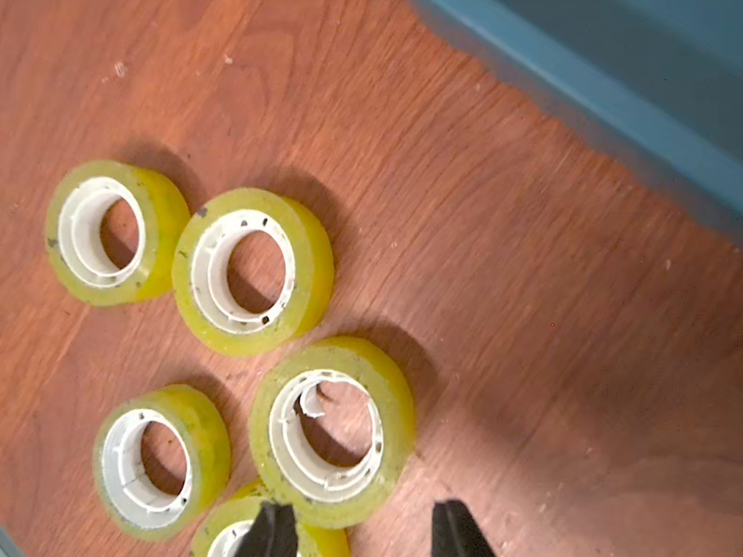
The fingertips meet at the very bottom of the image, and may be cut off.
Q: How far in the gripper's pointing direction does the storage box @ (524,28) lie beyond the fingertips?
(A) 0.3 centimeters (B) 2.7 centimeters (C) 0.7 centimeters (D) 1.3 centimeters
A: B
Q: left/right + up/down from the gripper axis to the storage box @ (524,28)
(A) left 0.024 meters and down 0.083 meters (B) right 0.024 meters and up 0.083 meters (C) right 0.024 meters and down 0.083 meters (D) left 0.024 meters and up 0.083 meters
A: B
